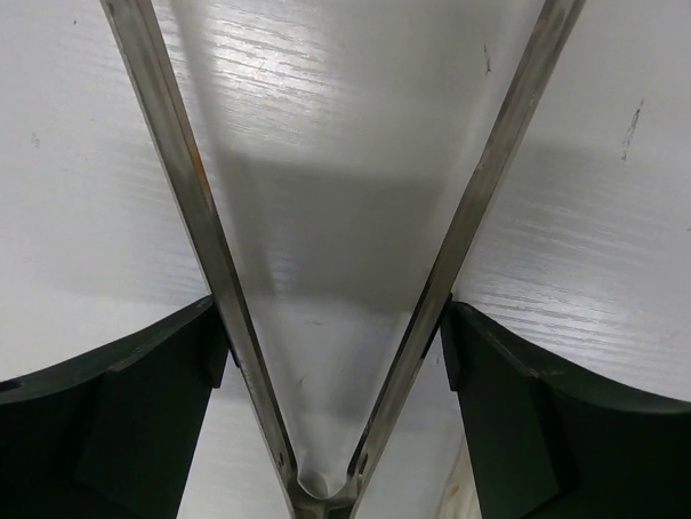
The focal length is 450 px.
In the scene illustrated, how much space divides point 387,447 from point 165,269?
10.7 centimetres

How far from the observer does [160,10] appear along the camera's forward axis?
4.67 inches

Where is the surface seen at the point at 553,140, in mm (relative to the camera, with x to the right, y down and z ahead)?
(60, -34, 127)

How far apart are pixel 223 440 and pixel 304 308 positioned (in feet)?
0.230

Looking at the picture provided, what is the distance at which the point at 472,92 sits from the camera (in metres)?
0.123

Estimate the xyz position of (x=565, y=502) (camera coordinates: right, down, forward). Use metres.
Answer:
(0.035, 0.039, 0.070)

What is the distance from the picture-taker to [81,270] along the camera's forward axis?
15.0 cm

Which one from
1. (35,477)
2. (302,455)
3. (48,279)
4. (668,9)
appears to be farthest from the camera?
(302,455)

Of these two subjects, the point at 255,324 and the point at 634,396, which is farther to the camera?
the point at 255,324

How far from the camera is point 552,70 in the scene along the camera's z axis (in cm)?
12.0

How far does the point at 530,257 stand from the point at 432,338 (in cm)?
4.1

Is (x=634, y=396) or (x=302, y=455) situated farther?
(x=302, y=455)

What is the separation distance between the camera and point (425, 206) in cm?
13.7

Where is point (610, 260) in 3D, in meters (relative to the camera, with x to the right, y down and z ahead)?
(0.084, 0.000, 0.141)

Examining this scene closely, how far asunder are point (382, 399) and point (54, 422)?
11.4cm

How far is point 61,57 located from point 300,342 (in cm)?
11.1

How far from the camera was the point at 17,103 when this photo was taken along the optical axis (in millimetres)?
129

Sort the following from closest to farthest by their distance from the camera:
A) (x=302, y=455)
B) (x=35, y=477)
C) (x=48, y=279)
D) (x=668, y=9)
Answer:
(x=35, y=477) < (x=668, y=9) < (x=48, y=279) < (x=302, y=455)

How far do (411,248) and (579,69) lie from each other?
68 millimetres

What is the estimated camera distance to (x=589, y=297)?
14.6 centimetres

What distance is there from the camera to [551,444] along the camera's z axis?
0.072m

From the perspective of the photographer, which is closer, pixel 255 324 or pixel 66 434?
pixel 66 434

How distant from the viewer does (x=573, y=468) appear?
6.5 centimetres
